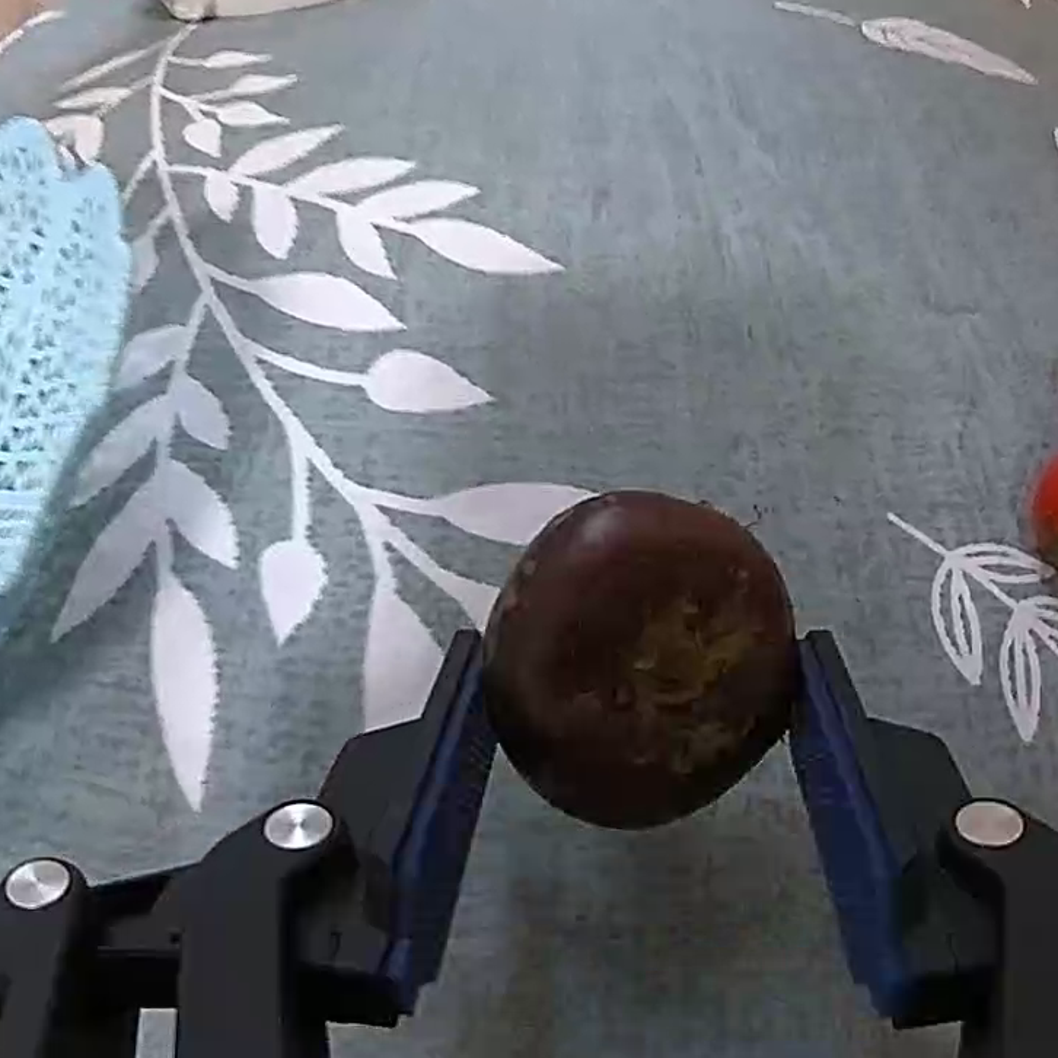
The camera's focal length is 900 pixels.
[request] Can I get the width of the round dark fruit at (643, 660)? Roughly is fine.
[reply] approximately 4 cm
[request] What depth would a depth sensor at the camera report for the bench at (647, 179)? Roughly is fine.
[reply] approximately 25 cm
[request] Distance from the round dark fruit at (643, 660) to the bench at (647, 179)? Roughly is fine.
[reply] approximately 18 cm
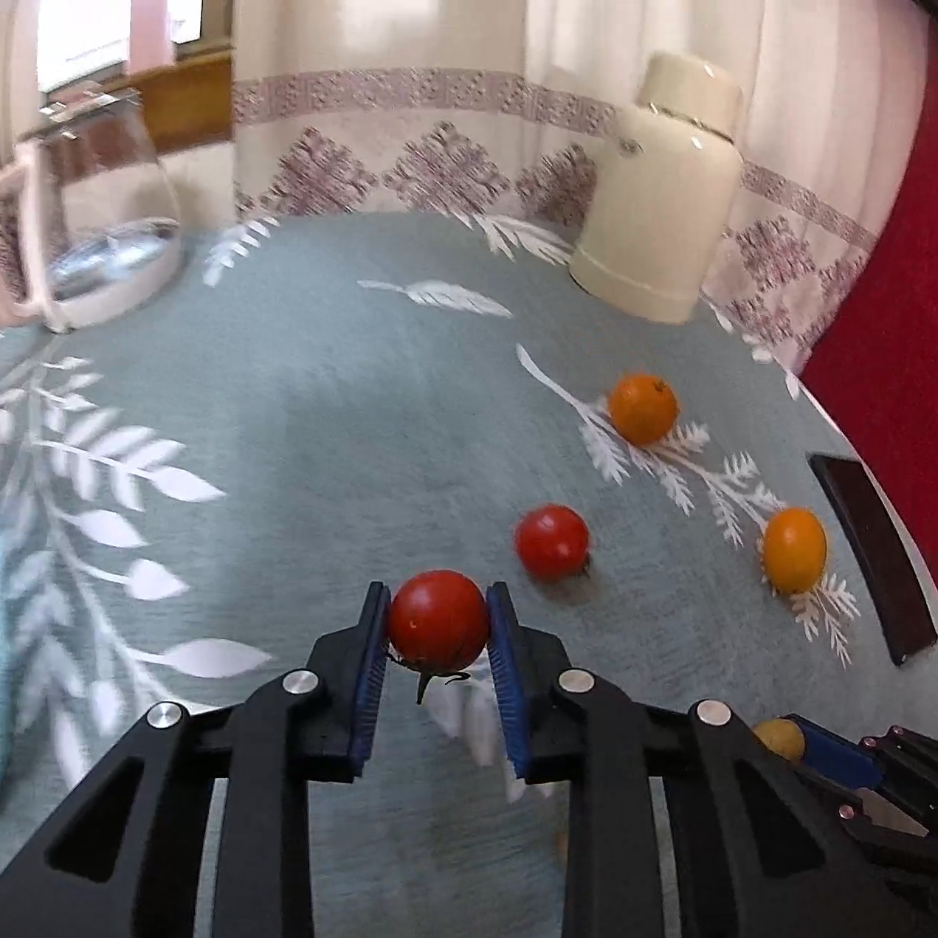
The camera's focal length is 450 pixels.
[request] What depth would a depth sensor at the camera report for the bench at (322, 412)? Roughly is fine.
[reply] approximately 22 cm
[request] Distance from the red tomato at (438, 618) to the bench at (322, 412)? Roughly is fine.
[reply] approximately 15 cm
